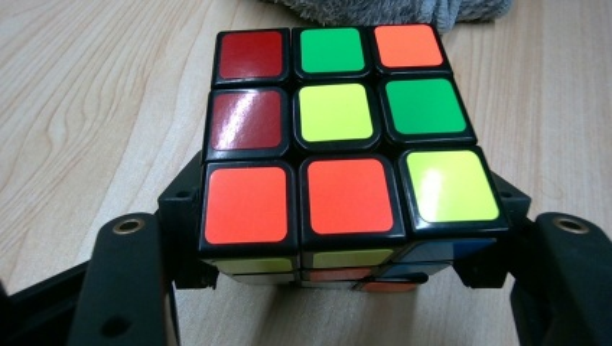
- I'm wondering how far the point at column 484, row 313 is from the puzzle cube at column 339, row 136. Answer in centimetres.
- approx. 8 centimeters
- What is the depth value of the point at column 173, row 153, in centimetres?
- approx. 13 centimeters
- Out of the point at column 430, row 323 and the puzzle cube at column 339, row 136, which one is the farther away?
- the point at column 430, row 323
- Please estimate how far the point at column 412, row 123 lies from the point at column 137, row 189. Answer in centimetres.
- approx. 11 centimeters
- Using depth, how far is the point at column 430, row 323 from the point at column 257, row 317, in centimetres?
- approx. 5 centimeters
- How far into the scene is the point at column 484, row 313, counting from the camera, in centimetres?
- approx. 10 centimeters
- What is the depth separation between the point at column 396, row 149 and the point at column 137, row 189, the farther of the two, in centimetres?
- approx. 6 centimeters
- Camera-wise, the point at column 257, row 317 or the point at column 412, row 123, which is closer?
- the point at column 412, row 123
